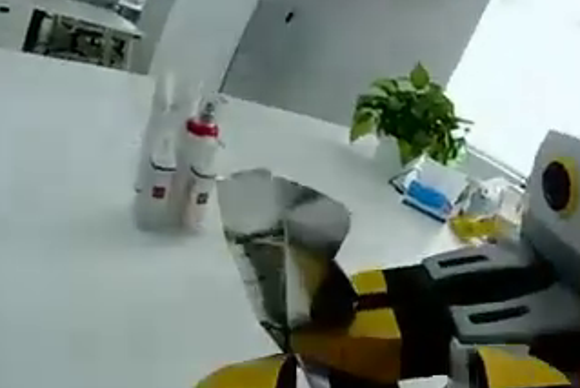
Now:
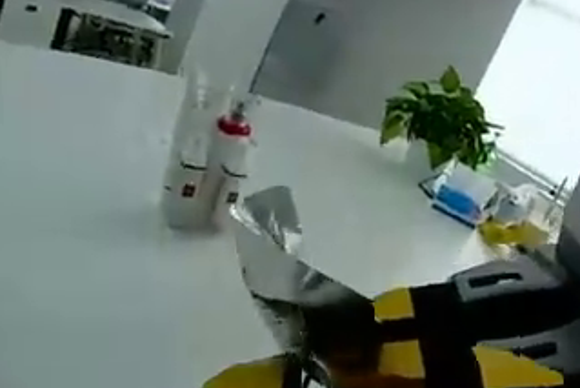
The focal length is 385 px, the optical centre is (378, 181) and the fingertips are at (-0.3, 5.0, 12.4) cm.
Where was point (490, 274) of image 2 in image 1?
[459, 257]
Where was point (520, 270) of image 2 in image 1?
[488, 253]
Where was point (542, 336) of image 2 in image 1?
[511, 302]
